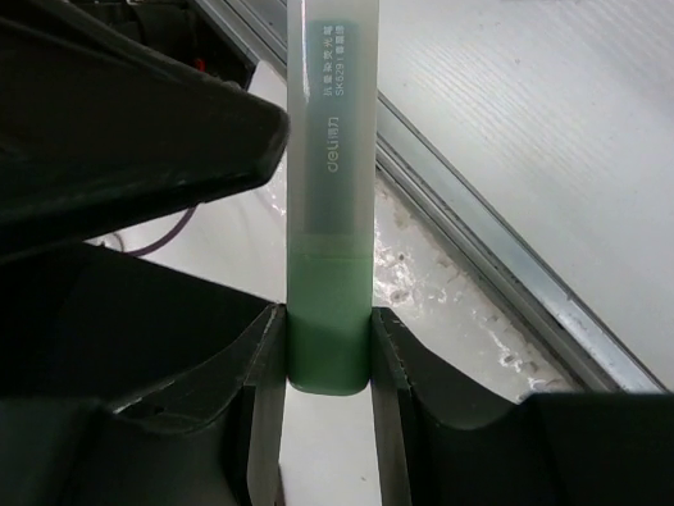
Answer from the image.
As for the spot at pixel (x=254, y=169) and the spot at pixel (x=288, y=256), the farther away is the spot at pixel (x=288, y=256).
As for the spot at pixel (x=378, y=158) and the spot at pixel (x=320, y=183), the farther away is the spot at pixel (x=378, y=158).
As for the spot at pixel (x=291, y=379) and the spot at pixel (x=127, y=115), the farther away is the spot at pixel (x=291, y=379).
